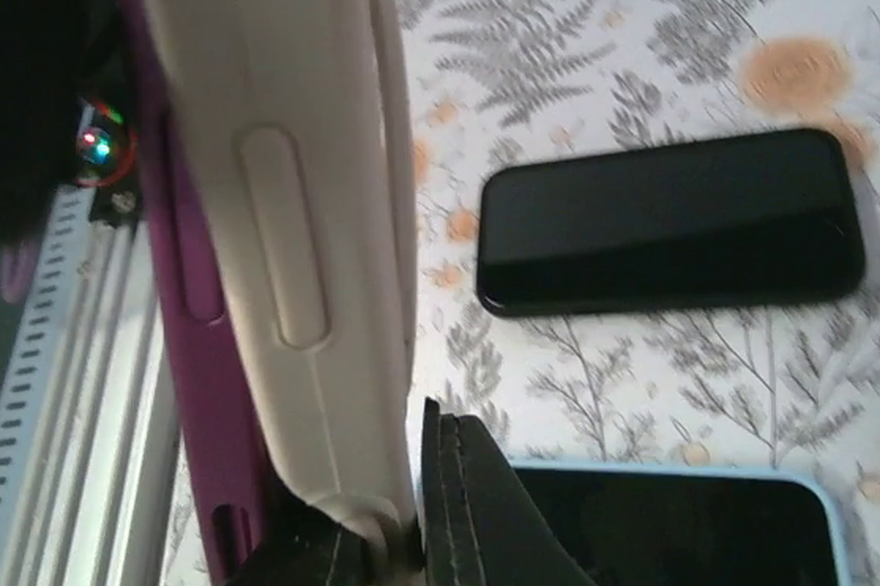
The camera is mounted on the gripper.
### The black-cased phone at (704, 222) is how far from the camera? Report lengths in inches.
10.9 inches

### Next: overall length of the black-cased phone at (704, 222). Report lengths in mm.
150 millimeters

